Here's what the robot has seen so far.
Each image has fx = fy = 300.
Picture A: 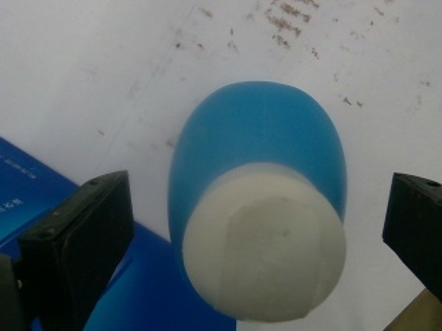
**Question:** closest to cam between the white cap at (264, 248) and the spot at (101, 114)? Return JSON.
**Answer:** {"value": "white cap at (264, 248)"}

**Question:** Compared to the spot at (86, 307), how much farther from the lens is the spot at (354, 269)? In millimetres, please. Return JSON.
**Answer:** {"value_mm": 192}

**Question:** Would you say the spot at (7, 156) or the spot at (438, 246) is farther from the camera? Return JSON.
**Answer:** {"value": "spot at (7, 156)"}

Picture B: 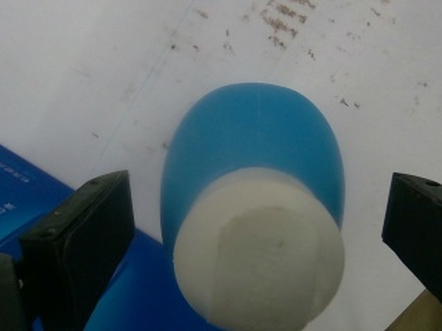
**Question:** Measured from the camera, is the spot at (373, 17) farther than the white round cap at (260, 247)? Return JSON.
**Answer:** {"value": true}

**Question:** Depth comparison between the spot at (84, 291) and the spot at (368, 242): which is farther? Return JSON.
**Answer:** {"value": "spot at (368, 242)"}

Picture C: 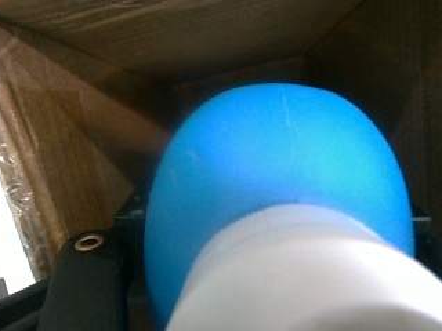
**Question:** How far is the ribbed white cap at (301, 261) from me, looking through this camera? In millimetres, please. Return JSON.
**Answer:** {"value_mm": 54}

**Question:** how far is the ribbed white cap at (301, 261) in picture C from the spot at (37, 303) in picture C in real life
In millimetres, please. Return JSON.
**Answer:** {"value_mm": 73}

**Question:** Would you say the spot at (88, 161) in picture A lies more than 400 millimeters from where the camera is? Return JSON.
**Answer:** {"value": false}

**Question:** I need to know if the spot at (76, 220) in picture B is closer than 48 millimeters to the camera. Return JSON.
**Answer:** {"value": false}

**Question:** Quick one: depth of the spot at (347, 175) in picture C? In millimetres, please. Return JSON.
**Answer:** {"value_mm": 79}

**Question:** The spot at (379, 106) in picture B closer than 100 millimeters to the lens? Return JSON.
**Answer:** {"value": false}

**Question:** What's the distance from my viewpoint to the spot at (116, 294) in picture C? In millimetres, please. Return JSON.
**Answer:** {"value_mm": 68}

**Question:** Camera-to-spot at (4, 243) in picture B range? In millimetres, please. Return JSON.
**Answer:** {"value_mm": 168}

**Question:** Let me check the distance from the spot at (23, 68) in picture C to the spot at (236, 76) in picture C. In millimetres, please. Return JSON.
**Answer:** {"value_mm": 161}

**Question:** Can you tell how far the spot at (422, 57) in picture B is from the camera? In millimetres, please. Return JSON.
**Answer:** {"value_mm": 225}

